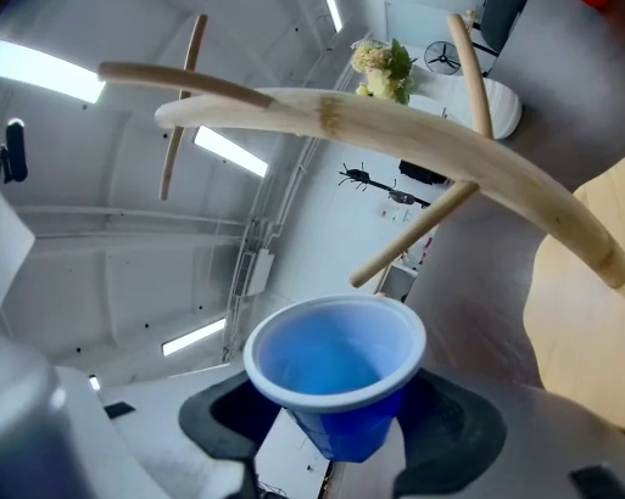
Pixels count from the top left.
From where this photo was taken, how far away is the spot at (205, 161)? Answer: 8.2 feet
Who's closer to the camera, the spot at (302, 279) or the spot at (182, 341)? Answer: The spot at (182, 341)
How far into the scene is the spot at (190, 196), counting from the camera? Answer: 8.2 feet
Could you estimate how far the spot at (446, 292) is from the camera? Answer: 0.9 feet
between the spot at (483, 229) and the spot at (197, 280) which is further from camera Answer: The spot at (197, 280)
